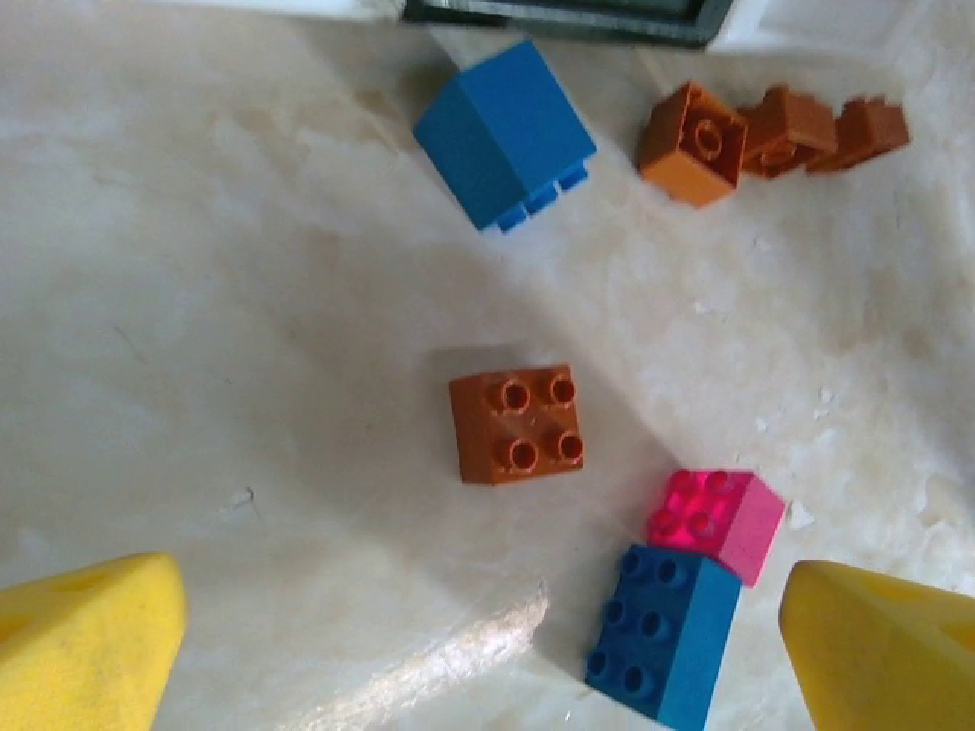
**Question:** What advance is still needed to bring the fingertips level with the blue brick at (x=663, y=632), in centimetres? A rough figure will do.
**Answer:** 5 cm.

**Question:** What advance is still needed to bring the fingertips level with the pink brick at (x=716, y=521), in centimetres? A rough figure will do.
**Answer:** 8 cm.

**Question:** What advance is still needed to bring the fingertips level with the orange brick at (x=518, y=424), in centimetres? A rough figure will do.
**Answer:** 8 cm.

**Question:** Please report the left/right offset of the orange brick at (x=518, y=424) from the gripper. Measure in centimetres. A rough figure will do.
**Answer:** Right: 1 cm.

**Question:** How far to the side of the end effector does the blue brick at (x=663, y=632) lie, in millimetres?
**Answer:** Right: 52 mm.

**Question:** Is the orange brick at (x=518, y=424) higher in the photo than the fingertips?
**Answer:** Yes.

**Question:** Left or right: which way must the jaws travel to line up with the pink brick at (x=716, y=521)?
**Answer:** Right.

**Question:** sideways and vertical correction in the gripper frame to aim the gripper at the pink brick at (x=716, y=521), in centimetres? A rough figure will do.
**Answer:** Right: 7 cm and down: 5 cm.

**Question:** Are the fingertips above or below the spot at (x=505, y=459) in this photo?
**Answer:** Below.

